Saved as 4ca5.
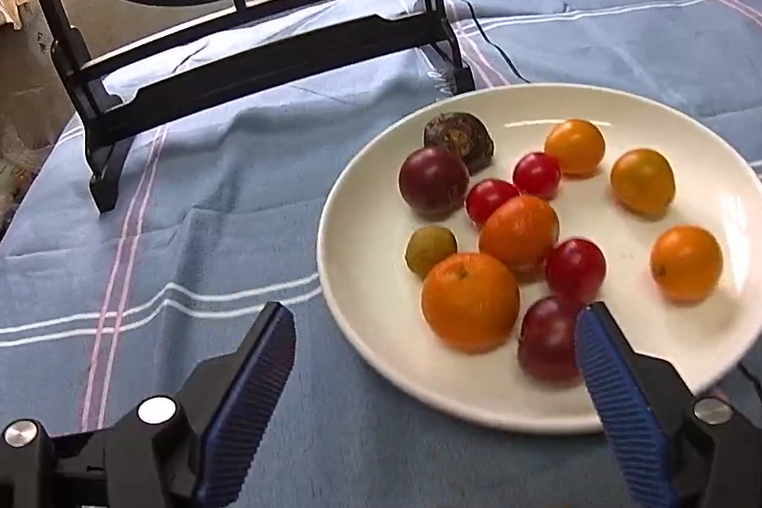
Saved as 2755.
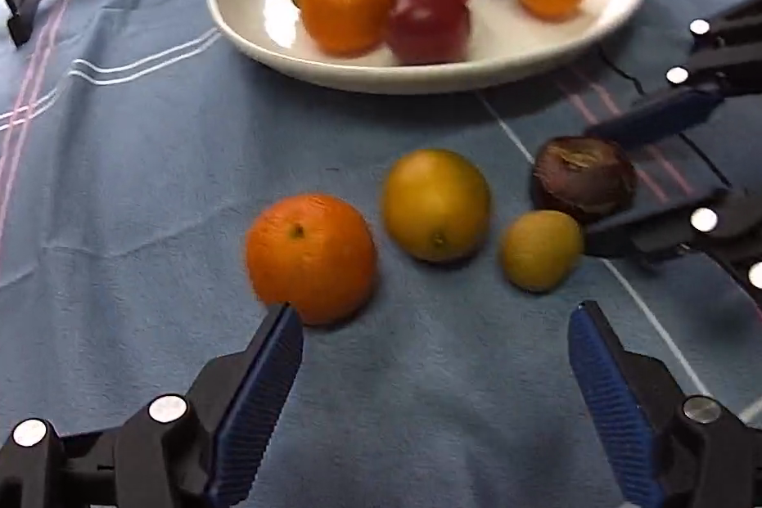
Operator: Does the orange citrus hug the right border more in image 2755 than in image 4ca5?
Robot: no
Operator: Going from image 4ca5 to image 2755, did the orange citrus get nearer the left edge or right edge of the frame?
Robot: left edge
